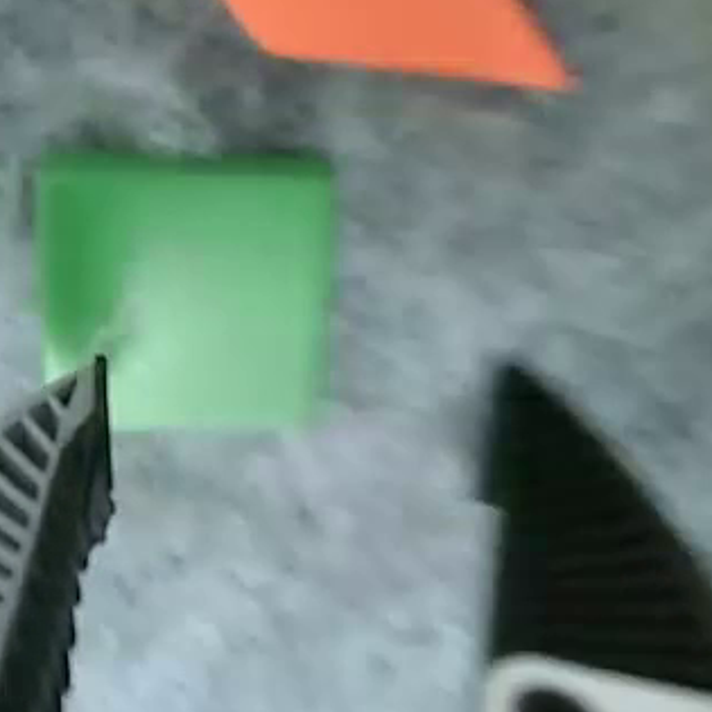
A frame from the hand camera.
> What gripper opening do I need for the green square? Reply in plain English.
Around 3.6 cm, I'd say.
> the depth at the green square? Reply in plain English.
12.3 cm or so.
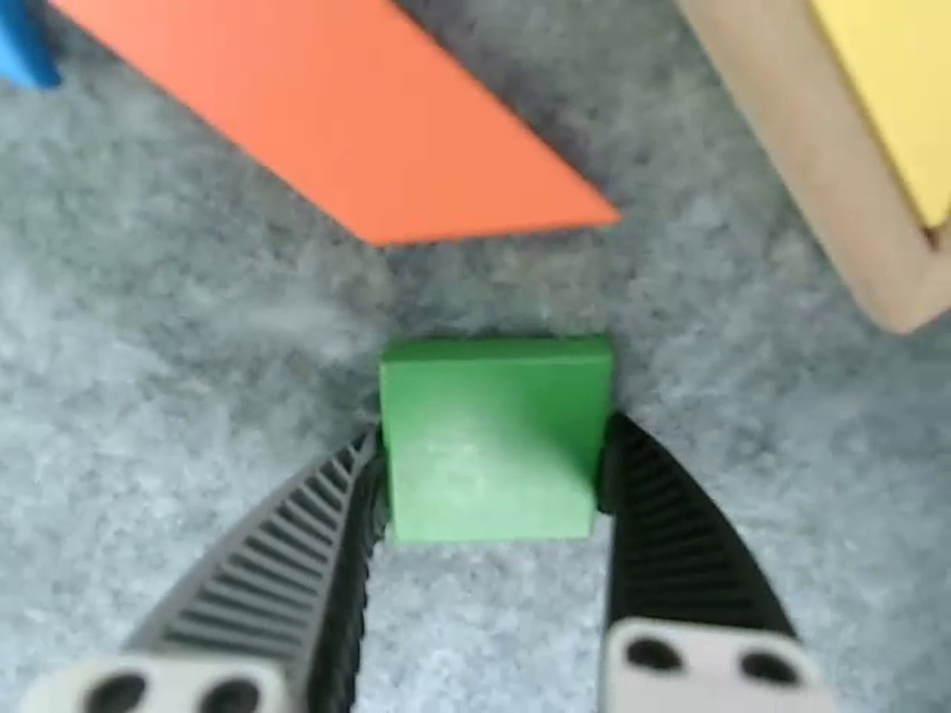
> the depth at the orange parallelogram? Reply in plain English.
8.2 cm or so.
